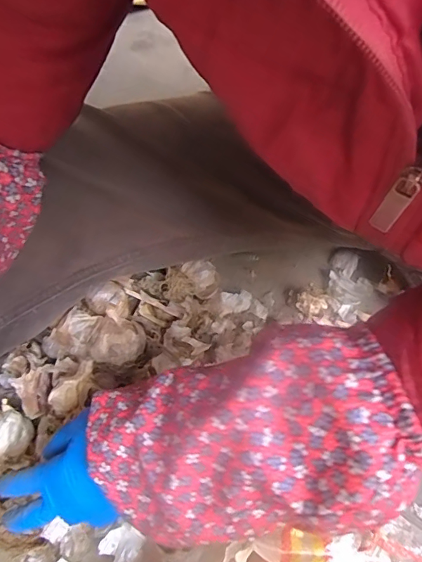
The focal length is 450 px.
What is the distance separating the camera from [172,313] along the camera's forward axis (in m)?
0.483

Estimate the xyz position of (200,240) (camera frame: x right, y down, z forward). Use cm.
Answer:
(-1.0, -3.9, 43.9)

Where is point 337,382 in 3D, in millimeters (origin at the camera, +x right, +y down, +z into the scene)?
(66, 53, 235)

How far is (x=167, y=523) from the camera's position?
0.289 meters

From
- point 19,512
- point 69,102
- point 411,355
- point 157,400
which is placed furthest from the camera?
point 19,512

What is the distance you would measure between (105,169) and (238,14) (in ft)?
0.791

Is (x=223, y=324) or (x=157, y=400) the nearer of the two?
(x=157, y=400)

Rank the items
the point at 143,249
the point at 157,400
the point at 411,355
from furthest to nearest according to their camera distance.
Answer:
the point at 143,249 → the point at 157,400 → the point at 411,355

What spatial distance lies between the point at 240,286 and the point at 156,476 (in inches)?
10.31

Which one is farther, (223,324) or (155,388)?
(223,324)

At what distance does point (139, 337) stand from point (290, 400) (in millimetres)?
228

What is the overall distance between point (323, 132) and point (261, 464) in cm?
17.6

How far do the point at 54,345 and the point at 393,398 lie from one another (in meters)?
0.336

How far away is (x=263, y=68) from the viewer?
0.172 metres

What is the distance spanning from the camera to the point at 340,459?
23.5 centimetres

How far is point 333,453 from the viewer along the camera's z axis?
23.7cm

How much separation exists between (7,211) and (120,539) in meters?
0.298

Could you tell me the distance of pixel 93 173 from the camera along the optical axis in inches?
14.66

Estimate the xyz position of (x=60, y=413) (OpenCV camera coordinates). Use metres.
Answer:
(-0.140, 0.123, 0.418)

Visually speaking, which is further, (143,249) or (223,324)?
(223,324)

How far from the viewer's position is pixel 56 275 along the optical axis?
0.413 m

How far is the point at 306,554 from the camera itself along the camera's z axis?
12.92 inches

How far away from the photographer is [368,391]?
238mm
